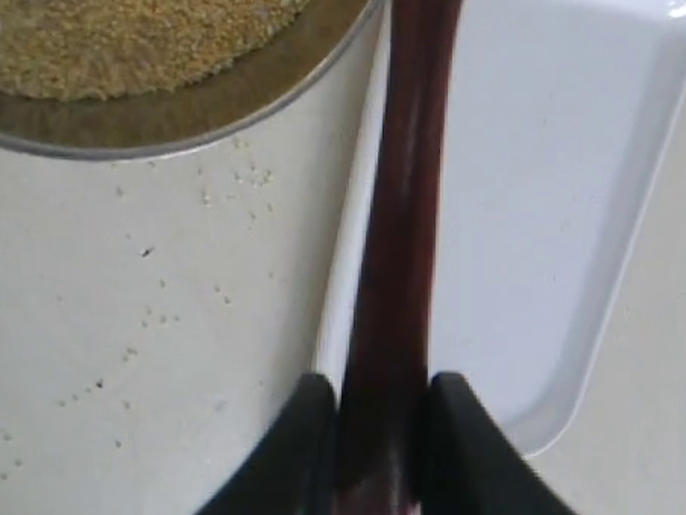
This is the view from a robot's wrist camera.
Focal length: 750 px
Is the point at 468,421 set back farther from the camera than the point at 5,351? (Y/N) N.
Estimate the distance between the camera and the point at 665,146. No need to be exact. The point at 665,146 sits about 38 cm away.
The point at 245,187 is how far from the camera? No need to be exact. Around 26 cm.
Okay, how far behind the point at 273,470 does the point at 572,246 sit? No need to be exact. Something like 29 cm.
please estimate depth for the point at 518,178
No need to be exact. Depth: 33 cm.
I need the actual distance from the point at 665,146 to the point at 468,421, not the on-screen one. No need to be exact. Just about 33 cm.
